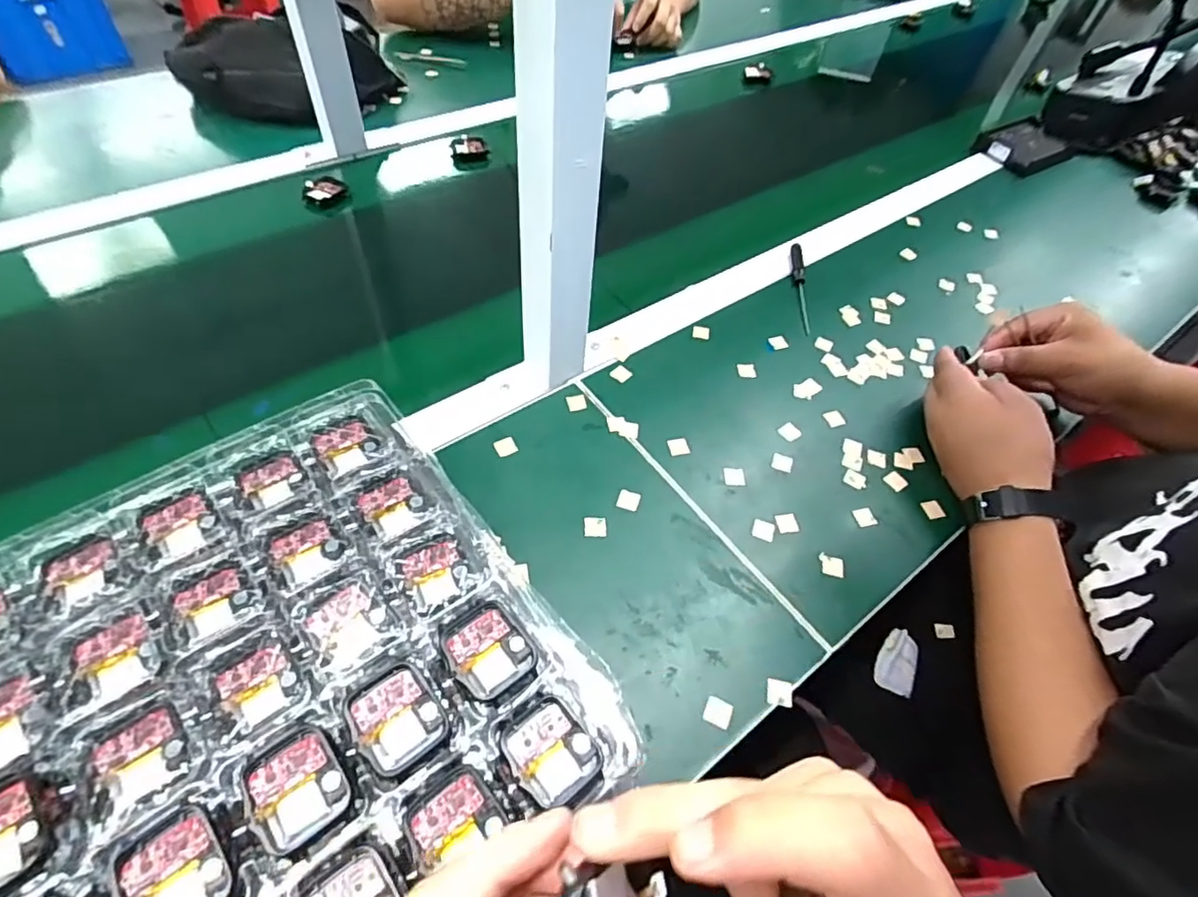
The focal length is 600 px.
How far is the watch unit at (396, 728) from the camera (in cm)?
28.0
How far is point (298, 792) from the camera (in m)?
0.258
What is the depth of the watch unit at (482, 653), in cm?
30.2
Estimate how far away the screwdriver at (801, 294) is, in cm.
63.9
